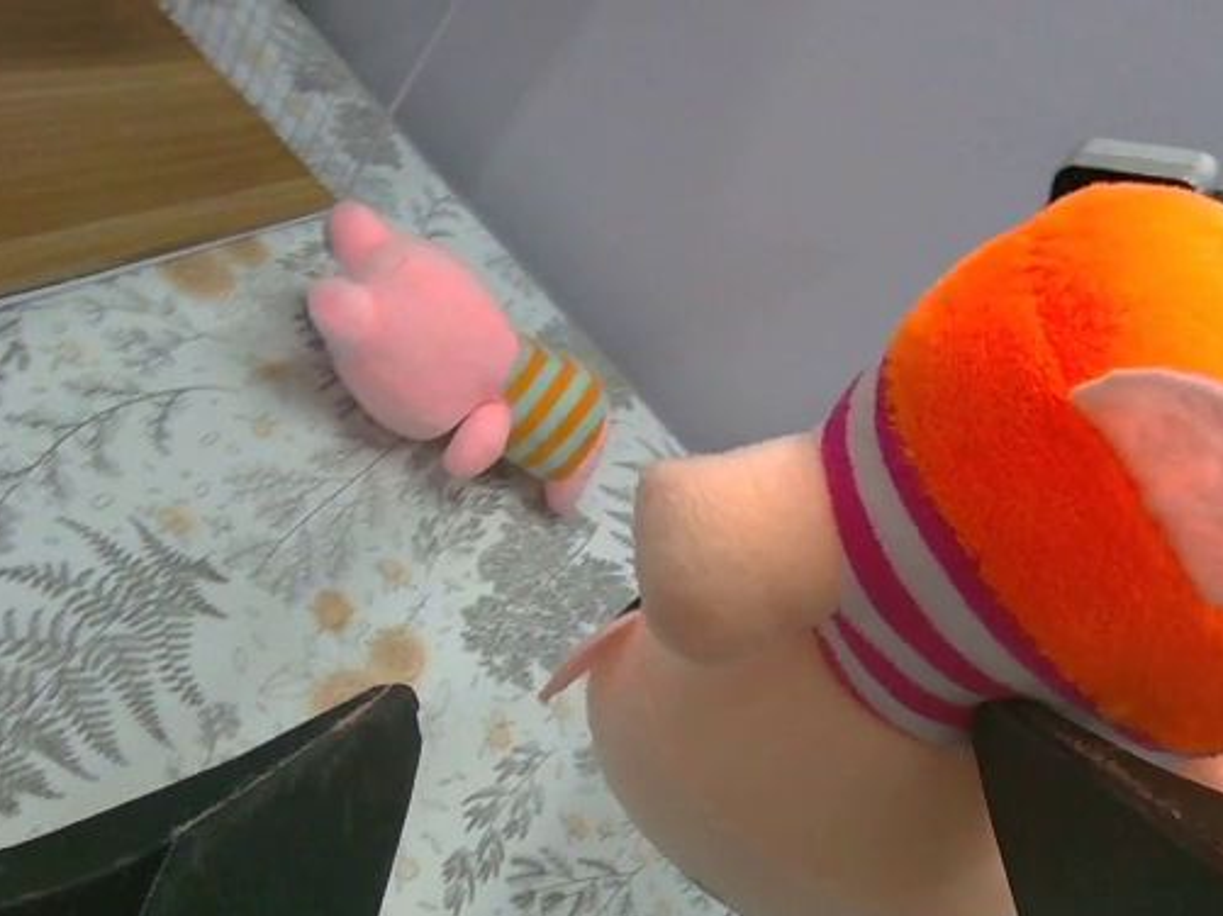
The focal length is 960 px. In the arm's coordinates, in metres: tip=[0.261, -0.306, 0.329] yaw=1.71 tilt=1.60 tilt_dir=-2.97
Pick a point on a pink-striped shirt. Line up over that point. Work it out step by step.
Pink-striped shirt: pixel (922, 639)
Going straight down, the gripper lands at: (695, 708)
Gap right in the image ≈ 0.012 m
Gap up in the image ≈ -0.001 m
Image right, in the arm's axes = (cos(yaw), sin(yaw)) = (cos(1.71), sin(1.71)) = (-0.139, 0.990)
Image up, in the arm's axes = (-sin(yaw), cos(yaw)) = (-0.990, -0.139)
Move = gap right * image right + gap up * image up = 0.012 * (-0.139, 0.990) + (-0.001) * (-0.990, -0.139) = (-0.001, 0.012) m
Goal = tip + move = (0.261, -0.306) + (-0.001, 0.012) = (0.260, -0.294) m
Distance to move = sqrt((-0.001)^2 + 0.012^2) = 0.012 m
Lined up before moving (within 0.02 m)? 0.012 < 0.02, so yes
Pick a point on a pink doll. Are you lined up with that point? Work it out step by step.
Pink doll: pixel (427, 354)
Going straight down, the gripper lands at: (695, 708)
Gap right in the image ≈ -0.005 m
Gap up in the image ≈ 0.345 m
Image right, in the arm's axes = (cos(yaw), sin(yaw)) = (cos(1.71), sin(1.71)) = (-0.139, 0.990)
Image up, in the arm's axes = (-sin(yaw), cos(yaw)) = (-0.990, -0.139)
Move = gap right * image right + gap up * image up = -0.005 * (-0.139, 0.990) + 0.345 * (-0.990, -0.139) = (-0.341, -0.053) m
Goal = tip + move = (0.261, -0.306) + (-0.341, -0.053) = (-0.080, -0.359) m
Distance to move = sqrt((-0.341)^2 + (-0.053)^2) = 0.345 m
Lined up (within 0.02 m)? 0.345 >= 0.02, so no
